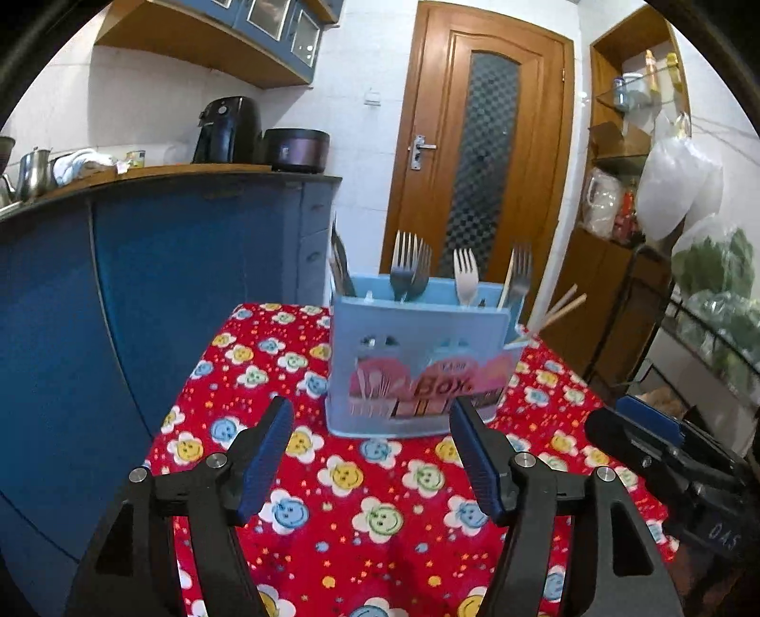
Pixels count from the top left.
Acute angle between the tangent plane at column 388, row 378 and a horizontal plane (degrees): 90 deg
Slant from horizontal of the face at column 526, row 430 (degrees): 0 deg
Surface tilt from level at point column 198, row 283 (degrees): 89 deg
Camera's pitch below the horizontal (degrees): 24 deg
